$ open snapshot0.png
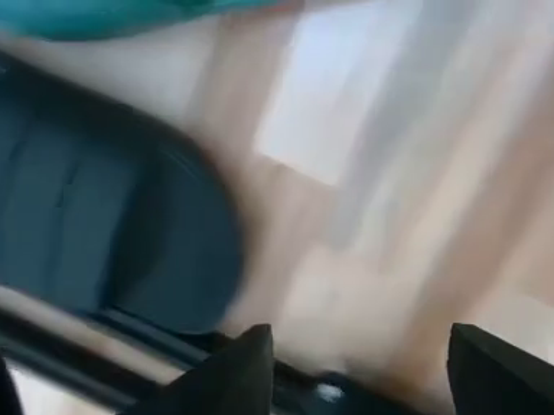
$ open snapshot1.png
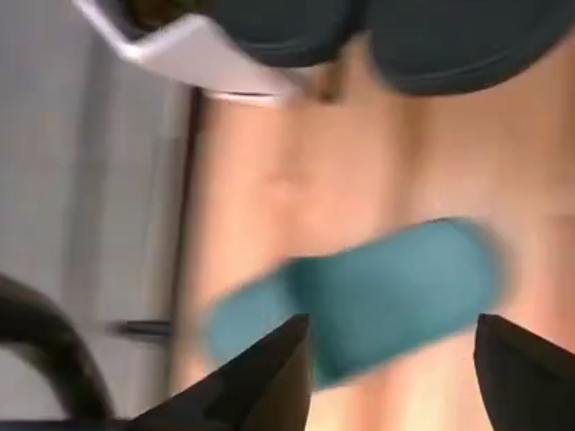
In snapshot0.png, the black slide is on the left.
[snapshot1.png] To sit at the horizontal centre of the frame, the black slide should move left.
